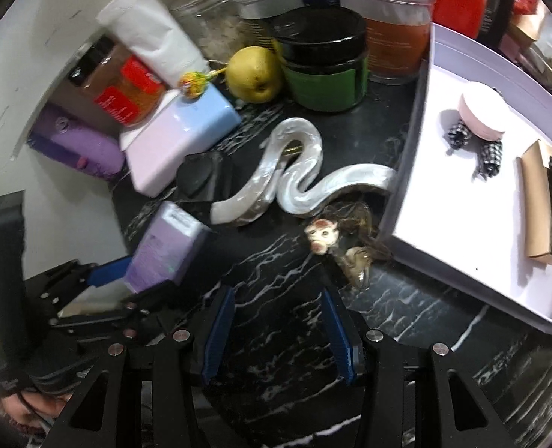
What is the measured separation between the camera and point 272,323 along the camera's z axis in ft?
0.53

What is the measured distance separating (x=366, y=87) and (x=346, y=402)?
10.27 inches

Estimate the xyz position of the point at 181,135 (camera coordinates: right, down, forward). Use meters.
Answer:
(-0.083, -0.079, 0.183)

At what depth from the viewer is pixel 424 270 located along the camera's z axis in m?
0.13

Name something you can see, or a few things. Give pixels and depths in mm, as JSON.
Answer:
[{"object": "white tray", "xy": [425, 213], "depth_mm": 142}, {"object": "desk", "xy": [283, 348], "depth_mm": 154}, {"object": "pear", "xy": [254, 75], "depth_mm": 160}]

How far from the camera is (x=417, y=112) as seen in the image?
0.14 meters

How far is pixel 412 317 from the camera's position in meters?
0.13

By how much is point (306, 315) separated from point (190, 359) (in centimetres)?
10.5

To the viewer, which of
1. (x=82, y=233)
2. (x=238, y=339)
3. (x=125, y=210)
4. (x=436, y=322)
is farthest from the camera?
(x=82, y=233)

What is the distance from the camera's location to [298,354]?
0.15 meters

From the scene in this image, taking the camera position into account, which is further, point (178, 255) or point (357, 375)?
point (178, 255)

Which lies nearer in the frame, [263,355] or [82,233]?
[263,355]

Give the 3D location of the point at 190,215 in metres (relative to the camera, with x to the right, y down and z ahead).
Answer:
(-0.069, -0.007, 0.179)

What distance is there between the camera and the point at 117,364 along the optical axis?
5.2 cm

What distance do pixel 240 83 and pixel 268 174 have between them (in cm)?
9.3

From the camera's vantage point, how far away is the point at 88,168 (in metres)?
0.20

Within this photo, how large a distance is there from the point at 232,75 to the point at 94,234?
0.37m

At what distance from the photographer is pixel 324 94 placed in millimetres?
157
